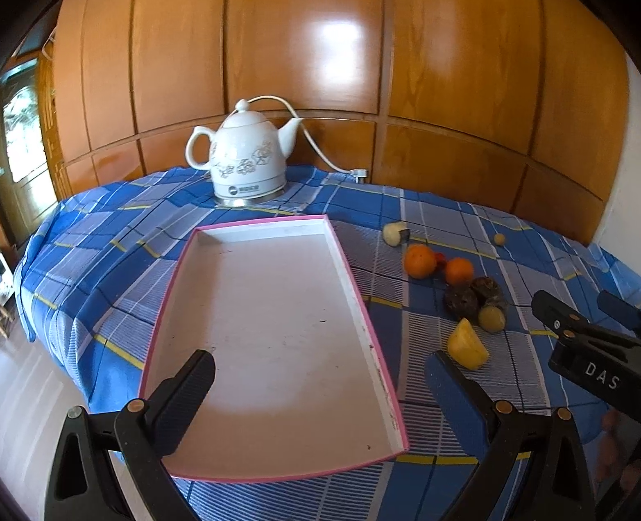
1. How much distance separates the camera from the white kettle at [243, 164]? Write numbers in words.
Forty centimetres
2. does the shallow pink-rimmed tray at [358, 305] exceed 9 centimetres in distance from the camera
Yes or no?
Yes
3. Where along the depth axis is the surface at [388, 332], counting from the camera? Write numbers in words.
Twenty-three centimetres
4. Which is nearer in depth, the surface at [140, 220] or the surface at [142, 338]?
The surface at [142, 338]
5. Guess how far the surface at [307, 202] is from the lens. Write numbers in words.
Forty-six centimetres
6. Range to the surface at [145, 369]? Write numbers in words.
Fifteen centimetres
